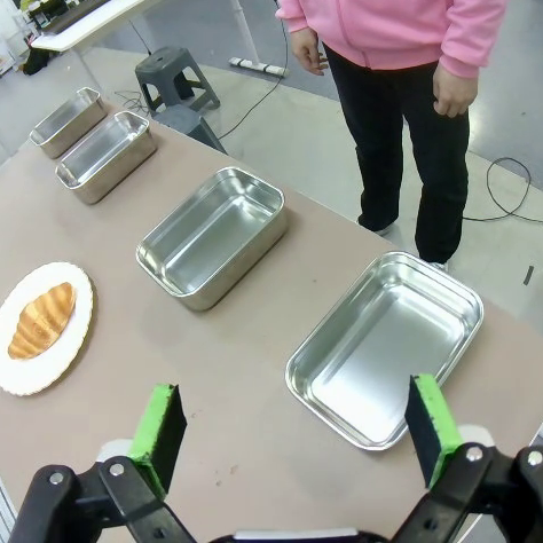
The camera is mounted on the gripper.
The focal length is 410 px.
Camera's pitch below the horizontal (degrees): 55°
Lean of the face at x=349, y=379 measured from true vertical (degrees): 89°
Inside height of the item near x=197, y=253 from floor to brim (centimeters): 5.3 cm
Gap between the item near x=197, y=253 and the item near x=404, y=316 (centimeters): 12.7 cm
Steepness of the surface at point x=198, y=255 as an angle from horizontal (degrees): 2°
